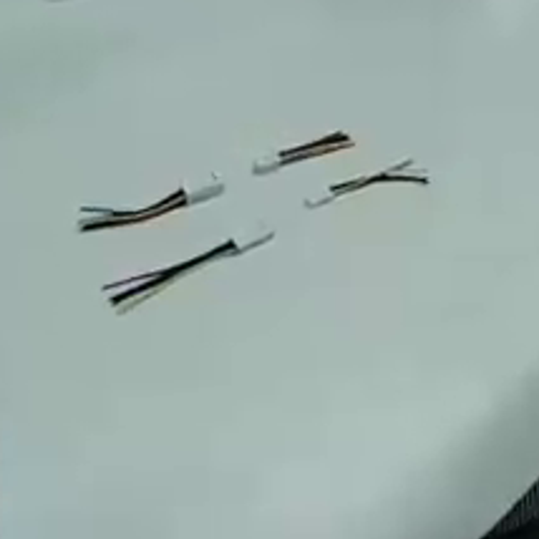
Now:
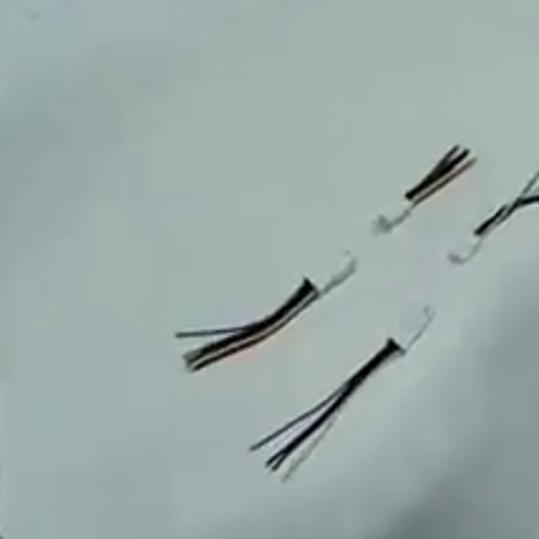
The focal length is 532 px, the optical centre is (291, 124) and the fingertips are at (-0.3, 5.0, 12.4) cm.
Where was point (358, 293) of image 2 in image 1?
[219, 208]
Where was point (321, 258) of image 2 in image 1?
[199, 180]
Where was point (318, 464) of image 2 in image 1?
[145, 308]
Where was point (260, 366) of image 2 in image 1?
[128, 237]
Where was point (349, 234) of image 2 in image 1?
[225, 167]
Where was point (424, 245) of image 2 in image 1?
[284, 189]
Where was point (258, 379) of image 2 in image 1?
[123, 244]
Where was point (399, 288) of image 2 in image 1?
[252, 211]
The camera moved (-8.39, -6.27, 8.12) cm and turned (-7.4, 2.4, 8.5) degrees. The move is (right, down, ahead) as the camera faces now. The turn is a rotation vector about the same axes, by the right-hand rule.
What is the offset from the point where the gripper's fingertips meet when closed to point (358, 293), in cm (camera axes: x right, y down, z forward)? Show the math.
In image 1: (219, 208)
Lens distortion: small
Corrected for the turn = (219, 208) rotated by (7.4, -2.4, -8.5) degrees = (205, 150)
Shift in x = 205 − 358 = -153 px
Pixels from centre = 205 − 291 = -86 px
Depth = (focal length × move right − pixels from centre × move ahead) ÷ shift = (532 × (-8.39) − (-86) × 8.12) ÷ (-153) = (-4463.48 − (-698.32)) ÷ (-153) = -3765.16 ÷ (-153) = 24.6 cm
Right of the camera ≈ 3.2 cm
Down from the camera ≈ 8.1 cm
From the fingertips = (right, down, depth) − fingertips = (3.2, 8.1, 24.6) − (-0.3, 5.0, 12.4) = (3.5, 3.1, 12.2) cm
Between the fingers? no
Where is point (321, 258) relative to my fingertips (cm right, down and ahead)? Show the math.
In image 1: (199, 180)
Lens distortion: small
Corrected for the turn = (199, 180) rotated by (7.4, -2.4, -8.5) degrees = (181, 126)
Shift in x = 181 − 321 = -140 px
Pixels from centre = 181 − 291 = -110 px
Depth = (focal length × move right − pixels from centre × move ahead) ÷ shift = (532 × (-8.39) − (-110) × 8.12) ÷ (-140) = (-4463.48 − (-893.2)) ÷ (-140) = -3570.28 ÷ (-140) = 25.5 cm
Right of the camera = (x − centre x) × depth ÷ focal length = (321 − 291) × 25.5 ÷ 532 = 1.4 cm
Down from the camera = (y − centre y) × depth ÷ focal length = (258 − 124) × 25.5 ÷ 532 = 6.4 cm
From the fingertips = (right, down, depth) − fingertips = (1.4, 6.4, 25.5) − (-0.3, 5.0, 12.4) = (1.7, 1.4, 13.1) cm
Between the fingers? no
